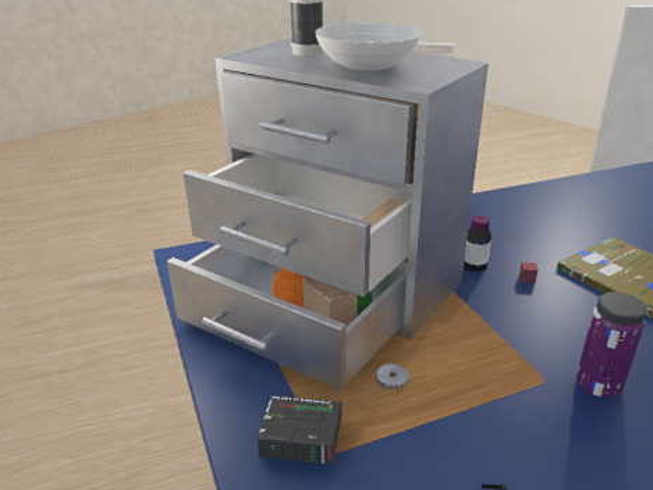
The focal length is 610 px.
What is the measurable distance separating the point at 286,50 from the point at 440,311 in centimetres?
45.8

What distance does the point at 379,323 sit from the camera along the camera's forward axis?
820 mm

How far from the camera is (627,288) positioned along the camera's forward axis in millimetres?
969

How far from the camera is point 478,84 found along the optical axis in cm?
82.8

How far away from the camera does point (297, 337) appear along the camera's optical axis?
2.539 feet

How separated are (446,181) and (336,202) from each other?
20.3cm

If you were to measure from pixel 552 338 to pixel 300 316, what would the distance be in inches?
15.33

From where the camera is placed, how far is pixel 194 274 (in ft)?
2.77

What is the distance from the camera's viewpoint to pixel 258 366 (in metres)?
0.84

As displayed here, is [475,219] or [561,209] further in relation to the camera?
[561,209]

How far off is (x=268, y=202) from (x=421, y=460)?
1.197ft

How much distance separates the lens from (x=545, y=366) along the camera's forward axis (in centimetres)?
82.5

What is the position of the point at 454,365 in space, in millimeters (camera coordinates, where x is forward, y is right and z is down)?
(831, 178, 167)

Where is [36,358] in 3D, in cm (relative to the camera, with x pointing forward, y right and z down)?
(199.2, -94.0, 36.9)

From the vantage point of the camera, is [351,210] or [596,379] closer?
[596,379]

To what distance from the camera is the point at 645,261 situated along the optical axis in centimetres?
104.5
